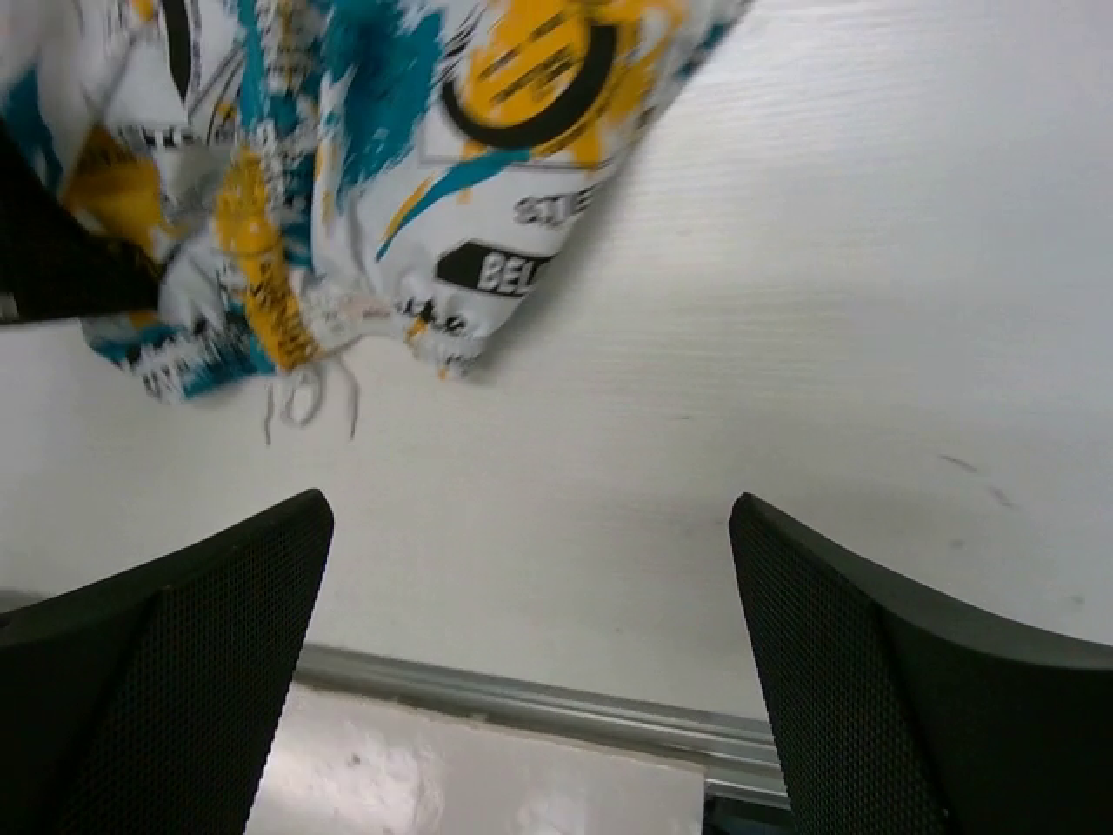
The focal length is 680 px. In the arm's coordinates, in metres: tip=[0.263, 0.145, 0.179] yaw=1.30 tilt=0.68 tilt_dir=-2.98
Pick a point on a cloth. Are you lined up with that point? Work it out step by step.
Cloth: at (334, 173)
Going straight down, the gripper lands at: (664, 366)
Gap right in the picture ≈ -0.140 m
Gap up in the picture ≈ 0.081 m
Picture right, in the arm's axes = (cos(yaw), sin(yaw)) = (cos(1.30), sin(1.30)) = (0.267, 0.964)
Picture up, in the arm's axes = (-sin(yaw), cos(yaw)) = (-0.964, 0.267)
Move = gap right × picture right + gap up × picture up = -0.140 × (0.267, 0.964) + 0.081 × (-0.964, 0.267) = (-0.115, -0.113) m
Goal = tip + move = (0.263, 0.145) + (-0.115, -0.113) = (0.148, 0.032) m
Length of the move = √((-0.115)² + (-0.113)²) = 0.161 m
Lined up (within 0.02 m)? 0.161 ≥ 0.02, so no
